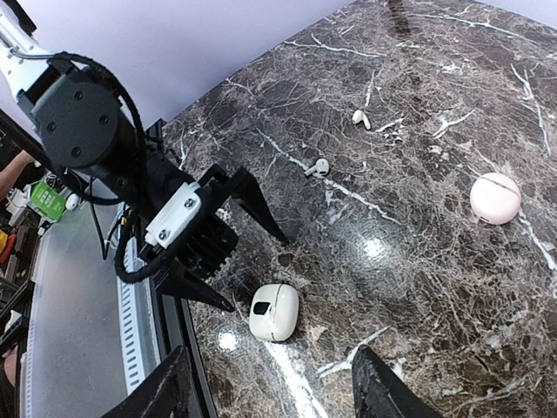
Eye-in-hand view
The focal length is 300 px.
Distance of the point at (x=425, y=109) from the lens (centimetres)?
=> 31.9 centimetres
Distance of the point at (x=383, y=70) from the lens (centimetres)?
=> 39.6 centimetres
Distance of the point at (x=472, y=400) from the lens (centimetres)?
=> 15.3 centimetres
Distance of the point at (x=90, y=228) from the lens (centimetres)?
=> 56.5 centimetres
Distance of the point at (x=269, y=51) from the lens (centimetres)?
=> 61.9 centimetres
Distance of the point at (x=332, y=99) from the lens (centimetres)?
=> 41.0 centimetres
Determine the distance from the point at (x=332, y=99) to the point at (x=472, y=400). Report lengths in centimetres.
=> 39.9 centimetres
